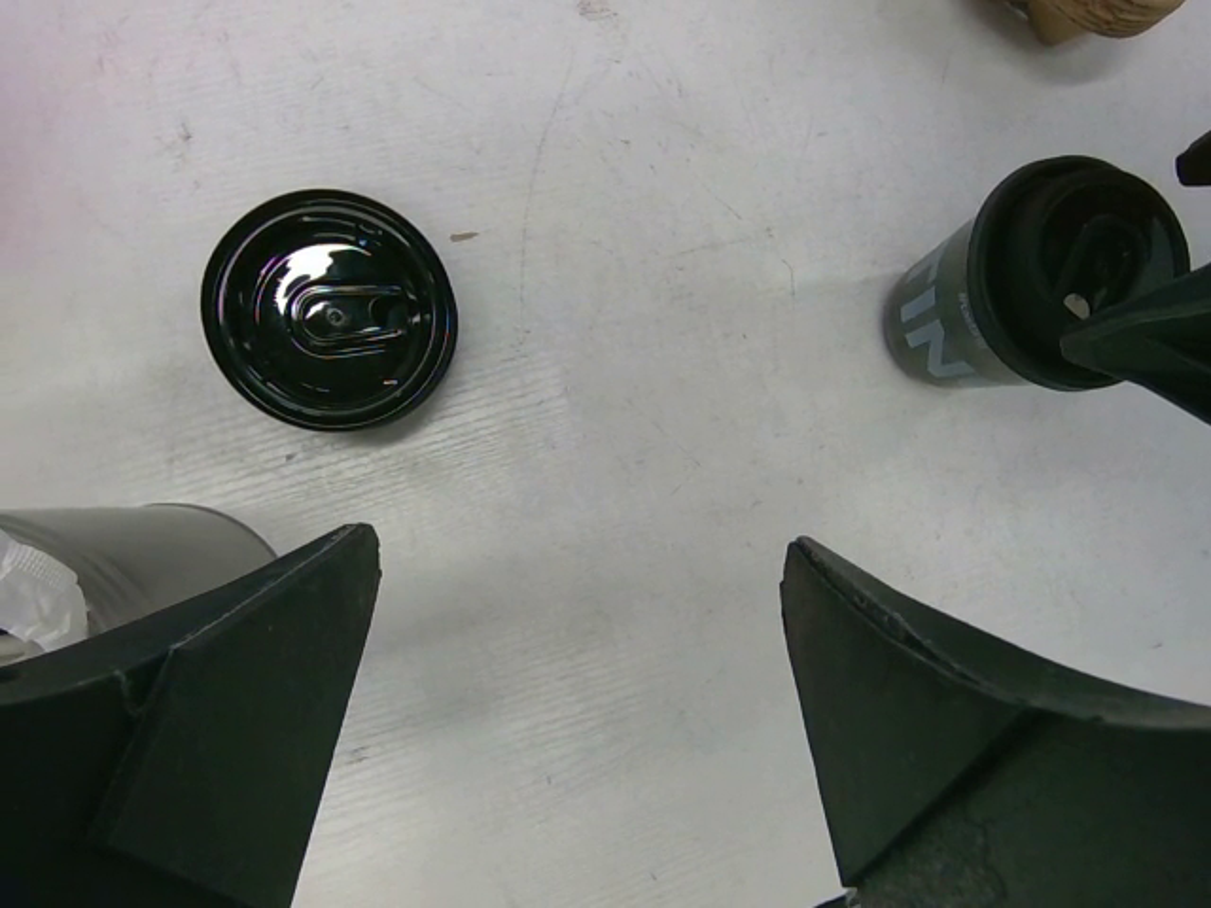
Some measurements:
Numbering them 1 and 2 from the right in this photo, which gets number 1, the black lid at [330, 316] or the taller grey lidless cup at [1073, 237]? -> the taller grey lidless cup
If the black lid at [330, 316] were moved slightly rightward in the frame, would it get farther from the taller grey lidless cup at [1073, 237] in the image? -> no
